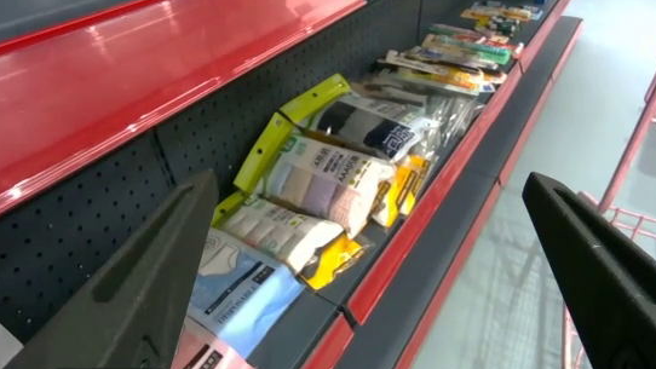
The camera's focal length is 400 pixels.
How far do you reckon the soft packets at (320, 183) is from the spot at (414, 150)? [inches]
About 6.4 in

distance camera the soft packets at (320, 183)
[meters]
About 0.614 m

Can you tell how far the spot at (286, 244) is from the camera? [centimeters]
About 54.3 cm

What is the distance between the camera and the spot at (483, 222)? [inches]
About 46.1 in

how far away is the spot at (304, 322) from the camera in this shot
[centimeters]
About 50.3 cm

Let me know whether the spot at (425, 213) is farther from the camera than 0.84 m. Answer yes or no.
No

